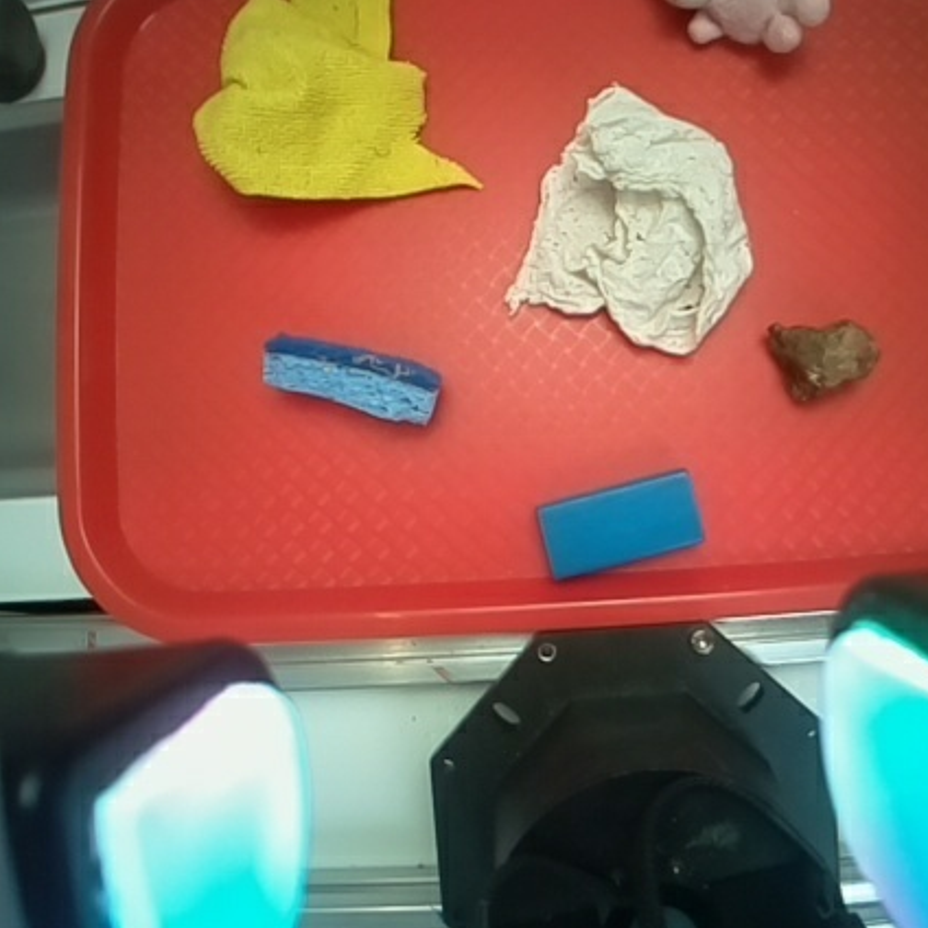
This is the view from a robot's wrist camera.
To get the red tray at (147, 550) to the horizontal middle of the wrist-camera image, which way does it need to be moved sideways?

right

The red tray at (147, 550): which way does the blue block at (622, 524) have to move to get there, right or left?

left

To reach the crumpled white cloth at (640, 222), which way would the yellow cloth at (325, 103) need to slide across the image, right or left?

right

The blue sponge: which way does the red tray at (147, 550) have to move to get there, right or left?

right

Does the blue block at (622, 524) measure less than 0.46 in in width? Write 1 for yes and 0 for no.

0

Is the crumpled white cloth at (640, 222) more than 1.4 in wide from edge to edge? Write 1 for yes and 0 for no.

1

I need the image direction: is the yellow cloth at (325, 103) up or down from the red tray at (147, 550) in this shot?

up

